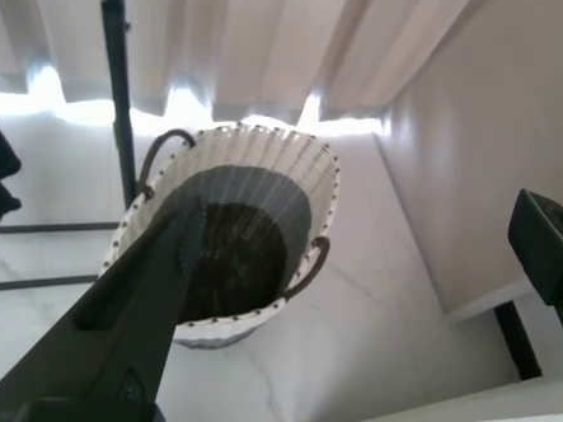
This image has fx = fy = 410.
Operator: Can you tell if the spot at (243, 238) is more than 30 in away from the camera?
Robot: Yes
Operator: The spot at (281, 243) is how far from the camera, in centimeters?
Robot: 110.7 cm
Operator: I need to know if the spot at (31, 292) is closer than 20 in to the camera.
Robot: No
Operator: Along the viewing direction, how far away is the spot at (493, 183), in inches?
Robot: 46.3 in
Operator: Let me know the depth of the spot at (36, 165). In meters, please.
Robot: 1.194 m
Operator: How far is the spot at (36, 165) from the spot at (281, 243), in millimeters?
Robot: 703 mm
